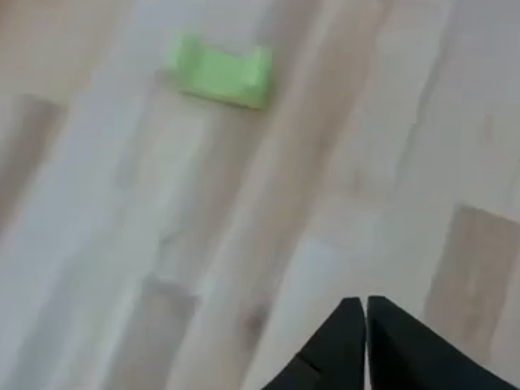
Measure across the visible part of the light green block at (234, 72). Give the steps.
Actual size ≈ 7.3 cm
Endpoints: (168, 60), (271, 80)
Size in the image = √((271 − 168)² + (80 − 60)²) = 105 px
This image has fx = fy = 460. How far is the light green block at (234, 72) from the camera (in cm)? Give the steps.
Depth = focal length × actual size ÷ size in the image = 460 × 7.3 ÷ 105 = 32.0 cm
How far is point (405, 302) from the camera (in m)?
0.286
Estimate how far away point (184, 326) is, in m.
0.279
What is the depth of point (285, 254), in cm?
29.0
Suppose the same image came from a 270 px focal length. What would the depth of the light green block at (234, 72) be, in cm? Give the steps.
Depth = focal length × actual size ÷ size in the image = 270 × 7.3 ÷ 105 = 18.8 cm
